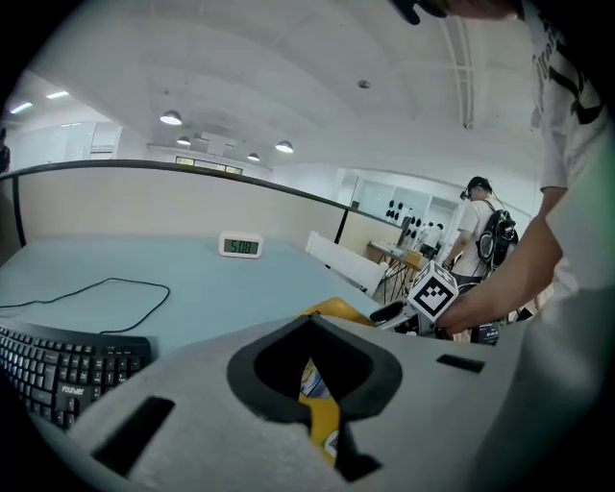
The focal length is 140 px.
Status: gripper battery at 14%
Input: what depth is the point at [276, 134] at
I need it in m. Reply in plain English.
Output: Approximately 4.53 m.
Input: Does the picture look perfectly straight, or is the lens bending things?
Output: Strong fisheye distortion, with dark corners
Input: Which is more close to camera, the point at [405, 137] or the point at [274, 171]? Reply in plain English.
Output: The point at [405, 137], I think.
Input: So which is further, the point at [267, 213] or the clock at pixel [241, 247]? Reply in plain English.
Output: I think the point at [267, 213].
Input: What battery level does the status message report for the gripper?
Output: 14%
Input: Estimate the depth separation of the point at [366, 190] relative to the point at [433, 170]. I need it in m. Reply in plain English.
Output: 2.66 m behind.
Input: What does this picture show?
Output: It shows a gripper's view of a desk with a keyboard and a digital clock in a white room, with people on the right.
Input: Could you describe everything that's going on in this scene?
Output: A wide-angle view looks over a pale blue desk with a black keyboard, a loose black cable and a small white digital clock, with a low partition behind it. On the right, someone's arm reaches in close by a cube with a black and white marker pattern, and a person wearing a backpack and headgear stands farther back. The room is white, with a high ceiling and hanging lamps, and the gripper fills the bottom of the view.
